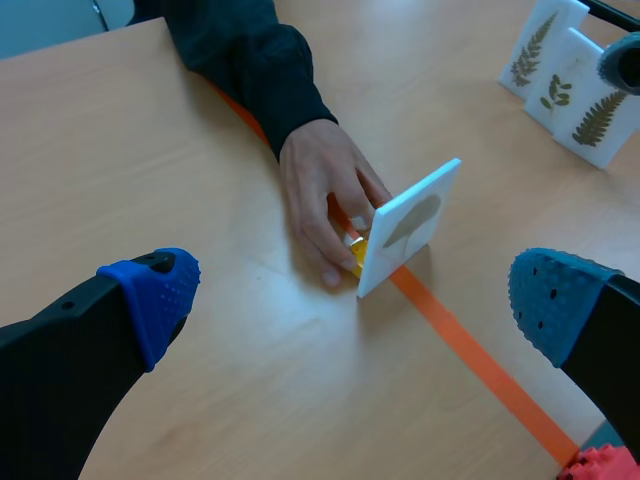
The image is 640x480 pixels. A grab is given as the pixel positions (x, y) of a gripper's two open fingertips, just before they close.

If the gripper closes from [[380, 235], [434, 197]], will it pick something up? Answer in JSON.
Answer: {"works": false, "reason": "too_narrow"}

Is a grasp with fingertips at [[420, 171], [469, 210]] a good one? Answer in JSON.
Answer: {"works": true}

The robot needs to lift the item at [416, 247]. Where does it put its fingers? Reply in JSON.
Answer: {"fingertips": [[362, 246], [459, 189]]}

